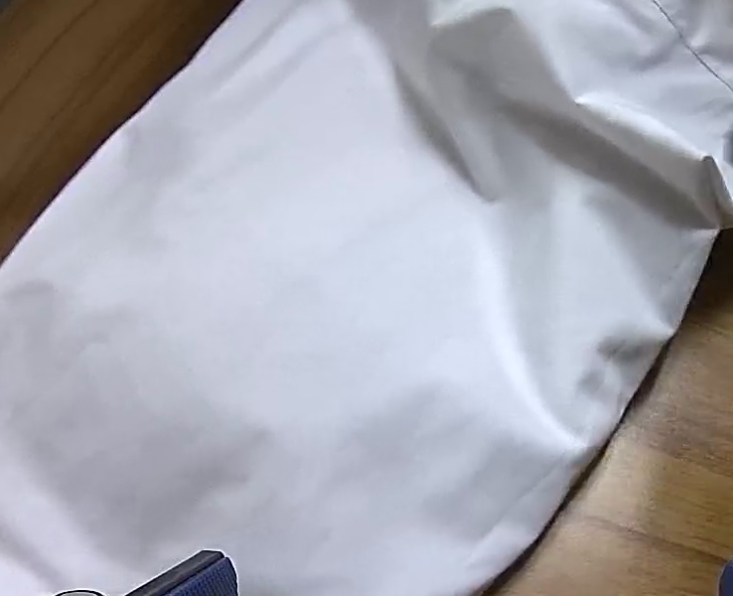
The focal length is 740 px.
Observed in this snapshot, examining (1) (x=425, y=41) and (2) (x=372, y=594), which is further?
(1) (x=425, y=41)

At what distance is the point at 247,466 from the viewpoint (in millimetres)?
222

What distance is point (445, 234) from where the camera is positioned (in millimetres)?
270

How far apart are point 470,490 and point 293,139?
0.149 m

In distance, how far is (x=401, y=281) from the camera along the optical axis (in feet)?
0.834

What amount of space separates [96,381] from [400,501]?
0.106 metres

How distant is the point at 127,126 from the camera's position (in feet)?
0.960

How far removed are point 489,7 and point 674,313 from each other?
0.427ft

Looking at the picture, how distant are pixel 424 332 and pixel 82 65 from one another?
180 mm

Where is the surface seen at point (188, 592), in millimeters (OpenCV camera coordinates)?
(-31, 48, 114)

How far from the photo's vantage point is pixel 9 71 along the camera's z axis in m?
0.248

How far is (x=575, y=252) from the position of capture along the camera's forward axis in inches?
9.78

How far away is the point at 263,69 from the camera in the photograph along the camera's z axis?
30.6cm

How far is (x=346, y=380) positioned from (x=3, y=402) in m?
0.122

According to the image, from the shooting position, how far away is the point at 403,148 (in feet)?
0.951

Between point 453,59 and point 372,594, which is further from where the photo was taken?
point 453,59

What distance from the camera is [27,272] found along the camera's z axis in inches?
9.83

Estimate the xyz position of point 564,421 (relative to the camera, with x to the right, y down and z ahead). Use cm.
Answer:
(6.4, 4.0, 23.2)

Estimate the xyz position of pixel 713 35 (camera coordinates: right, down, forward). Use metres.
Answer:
(0.122, -0.099, 0.237)

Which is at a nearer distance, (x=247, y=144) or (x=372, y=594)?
(x=372, y=594)

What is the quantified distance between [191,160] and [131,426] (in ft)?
0.341
